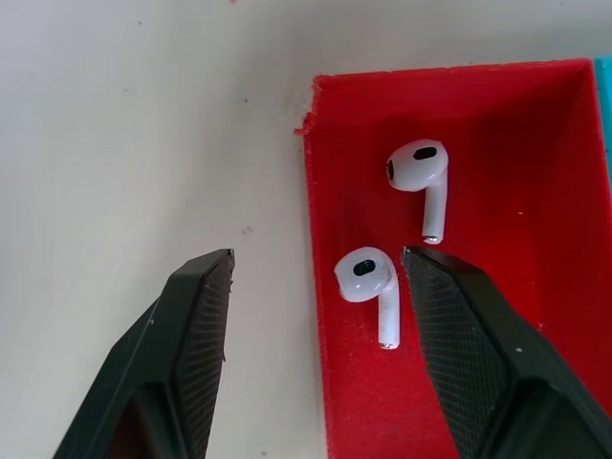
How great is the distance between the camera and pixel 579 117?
120mm

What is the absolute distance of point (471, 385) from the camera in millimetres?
67

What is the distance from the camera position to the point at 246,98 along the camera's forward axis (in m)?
0.164

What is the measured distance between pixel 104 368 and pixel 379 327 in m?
0.102

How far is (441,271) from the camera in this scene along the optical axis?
0.079 metres

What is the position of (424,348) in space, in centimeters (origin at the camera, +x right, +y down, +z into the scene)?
(3.0, 2.9, 9.0)

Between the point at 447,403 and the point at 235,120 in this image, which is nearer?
the point at 447,403

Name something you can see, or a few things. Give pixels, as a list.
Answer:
- flat red tray (535, 125)

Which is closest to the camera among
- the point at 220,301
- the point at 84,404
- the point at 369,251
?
the point at 84,404

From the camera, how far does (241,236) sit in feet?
0.519

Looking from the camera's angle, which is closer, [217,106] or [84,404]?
[84,404]

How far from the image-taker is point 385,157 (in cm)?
15.1

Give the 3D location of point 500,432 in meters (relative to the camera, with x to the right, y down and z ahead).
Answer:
(0.033, 0.034, 0.062)

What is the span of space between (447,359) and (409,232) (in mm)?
78

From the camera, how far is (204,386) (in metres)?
0.071

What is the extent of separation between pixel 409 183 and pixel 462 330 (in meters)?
0.078

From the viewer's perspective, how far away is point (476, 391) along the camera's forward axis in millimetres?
66
